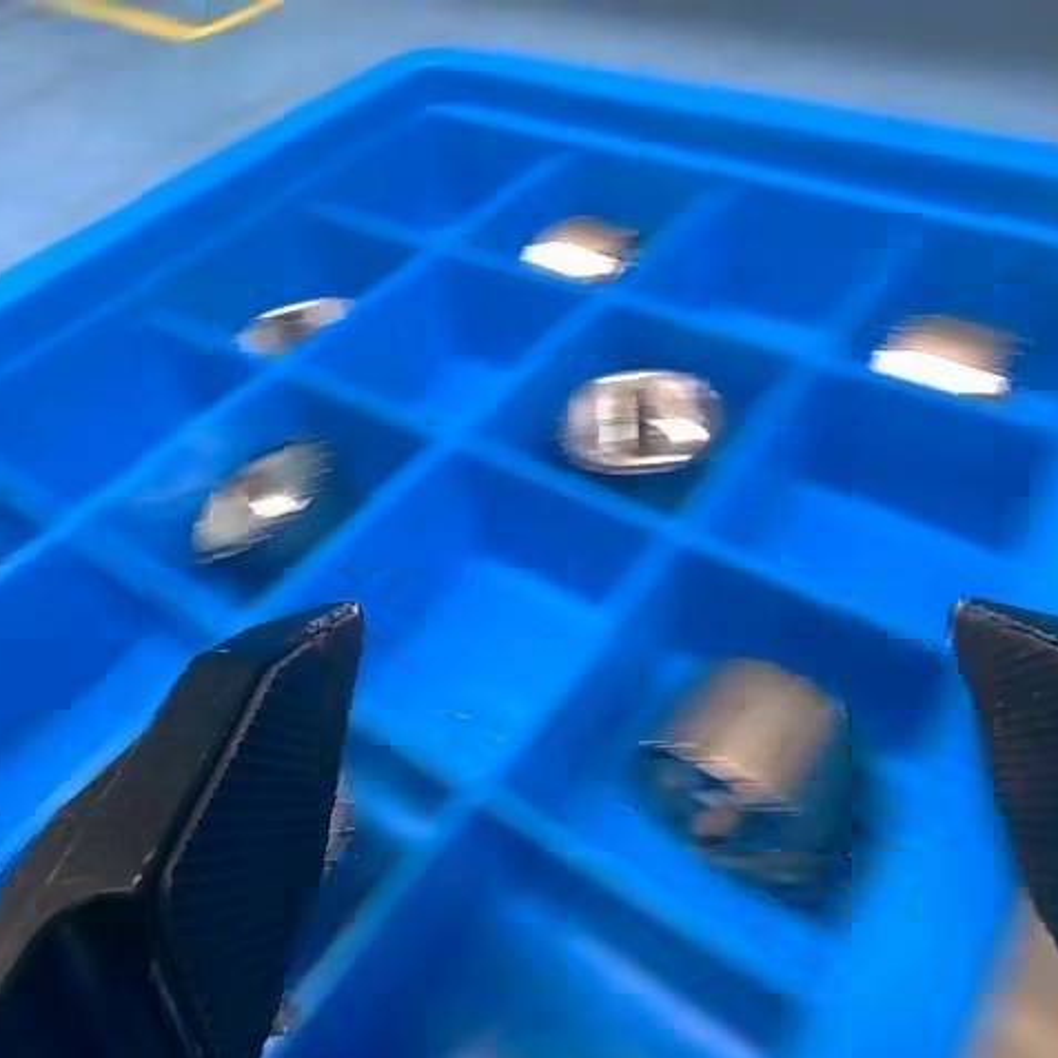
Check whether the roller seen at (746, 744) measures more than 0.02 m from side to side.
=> Yep
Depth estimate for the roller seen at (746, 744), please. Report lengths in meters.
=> 0.139 m
